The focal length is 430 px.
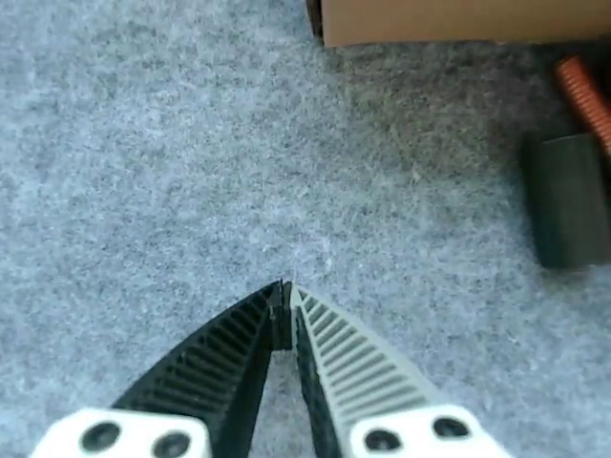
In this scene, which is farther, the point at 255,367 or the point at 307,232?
the point at 307,232

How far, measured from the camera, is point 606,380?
0.121 metres

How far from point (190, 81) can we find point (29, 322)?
0.087 m

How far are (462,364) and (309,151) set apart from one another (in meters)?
0.075

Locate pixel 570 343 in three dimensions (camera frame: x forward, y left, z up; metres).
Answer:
(0.121, -0.074, -0.033)

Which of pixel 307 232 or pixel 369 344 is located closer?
pixel 369 344

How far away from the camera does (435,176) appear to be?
12.3 centimetres

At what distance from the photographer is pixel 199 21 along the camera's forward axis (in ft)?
0.417

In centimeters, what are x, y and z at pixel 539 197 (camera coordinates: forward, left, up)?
(11.2, -6.0, 0.8)

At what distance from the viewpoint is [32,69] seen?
131 millimetres

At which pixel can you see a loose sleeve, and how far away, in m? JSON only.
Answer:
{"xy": [562, 197], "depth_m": 0.108}

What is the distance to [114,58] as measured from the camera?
129 millimetres

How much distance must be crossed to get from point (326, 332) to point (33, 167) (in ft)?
0.332

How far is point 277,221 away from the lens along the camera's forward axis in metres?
0.126

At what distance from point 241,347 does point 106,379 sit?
58mm

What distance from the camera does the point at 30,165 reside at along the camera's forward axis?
0.130 m

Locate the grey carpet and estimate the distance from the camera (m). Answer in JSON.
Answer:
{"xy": [143, 143], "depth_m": 0.128}

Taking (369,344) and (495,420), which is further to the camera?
(495,420)

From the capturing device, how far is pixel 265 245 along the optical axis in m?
0.126
